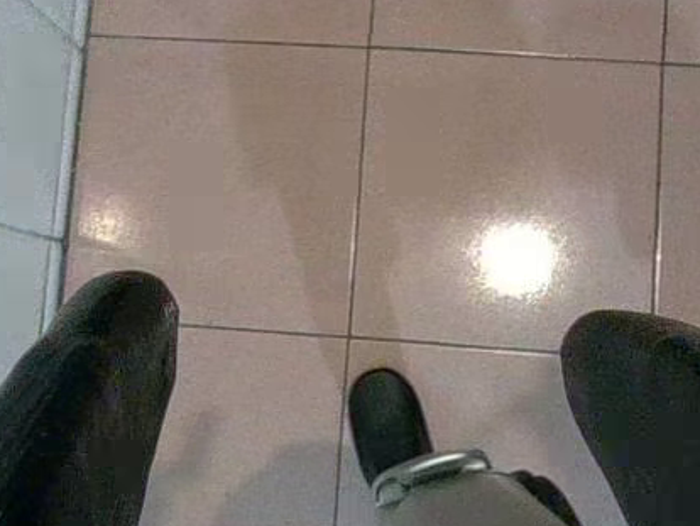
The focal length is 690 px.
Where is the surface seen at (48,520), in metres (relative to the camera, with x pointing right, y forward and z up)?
(-0.027, 0.059, -0.023)

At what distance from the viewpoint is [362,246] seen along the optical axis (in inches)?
26.14

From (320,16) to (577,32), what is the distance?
0.249 m

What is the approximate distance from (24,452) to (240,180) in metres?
0.624

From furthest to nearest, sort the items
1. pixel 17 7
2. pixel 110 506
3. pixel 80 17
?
pixel 80 17, pixel 17 7, pixel 110 506

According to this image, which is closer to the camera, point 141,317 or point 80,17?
point 141,317

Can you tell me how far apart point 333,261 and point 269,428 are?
0.173m

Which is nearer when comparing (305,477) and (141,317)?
(141,317)

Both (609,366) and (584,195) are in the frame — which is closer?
(609,366)

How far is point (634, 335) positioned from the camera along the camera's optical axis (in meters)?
0.091

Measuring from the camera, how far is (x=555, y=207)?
0.660 m

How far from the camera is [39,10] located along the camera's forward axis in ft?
1.900

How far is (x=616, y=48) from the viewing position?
668 millimetres

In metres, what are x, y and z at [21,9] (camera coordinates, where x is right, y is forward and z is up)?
(-0.267, 0.557, 0.206)

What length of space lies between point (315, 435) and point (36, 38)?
433mm

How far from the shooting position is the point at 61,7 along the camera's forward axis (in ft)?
1.995

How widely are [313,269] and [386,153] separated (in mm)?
132

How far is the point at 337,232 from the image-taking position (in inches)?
26.21

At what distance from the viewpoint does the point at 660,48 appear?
667mm

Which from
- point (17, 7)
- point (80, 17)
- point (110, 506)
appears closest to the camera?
point (110, 506)

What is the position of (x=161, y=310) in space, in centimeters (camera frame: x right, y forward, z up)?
(-2.6, 9.6, -0.7)

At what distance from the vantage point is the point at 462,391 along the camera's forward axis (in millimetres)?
660

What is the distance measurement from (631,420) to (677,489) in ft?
0.037
